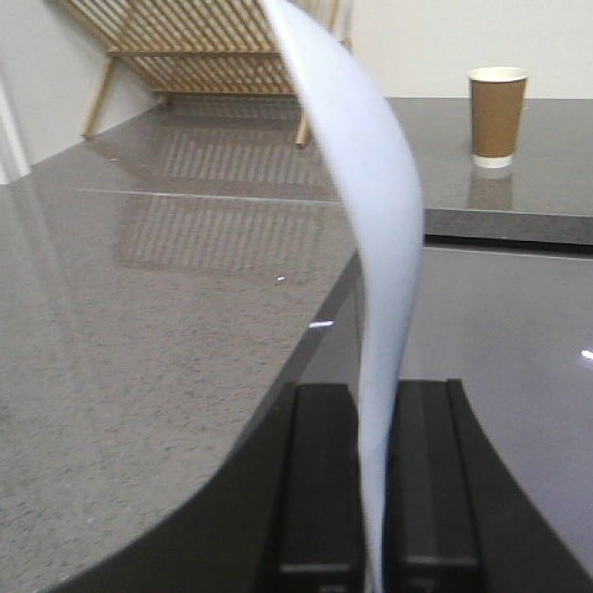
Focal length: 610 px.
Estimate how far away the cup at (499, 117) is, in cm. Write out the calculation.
Real size ≈ 6.9 cm
Edge pixels: (471, 117), (519, 117)
Size in pixels = 519 − 471 = 48 px
Distance from the camera = focal length × real size ÷ size in pixels = 610 × 6.9 ÷ 48 = 87.7 cm
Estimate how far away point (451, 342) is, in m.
0.909
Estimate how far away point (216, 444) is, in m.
0.454
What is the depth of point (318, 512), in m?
0.083
